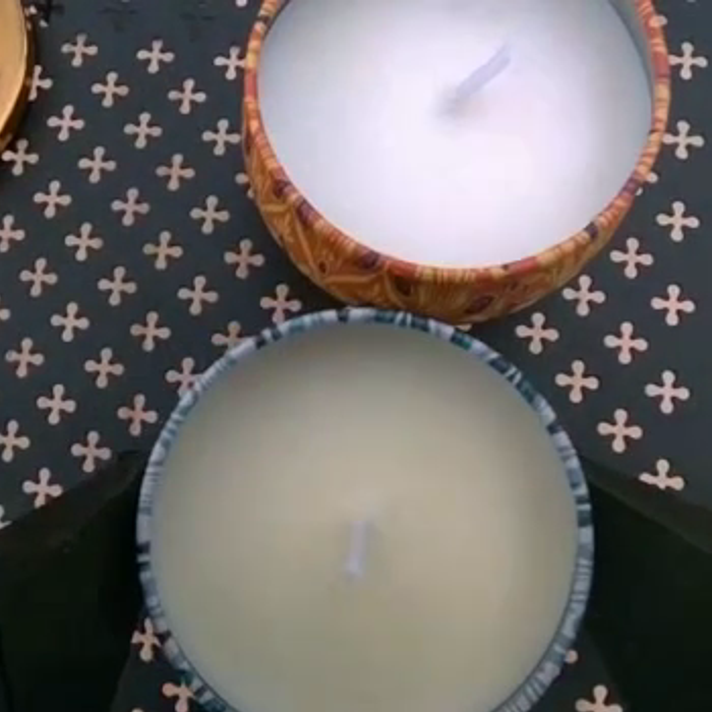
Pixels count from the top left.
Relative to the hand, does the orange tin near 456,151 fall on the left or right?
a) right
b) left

a) right

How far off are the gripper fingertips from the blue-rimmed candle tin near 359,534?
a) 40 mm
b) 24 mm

b) 24 mm

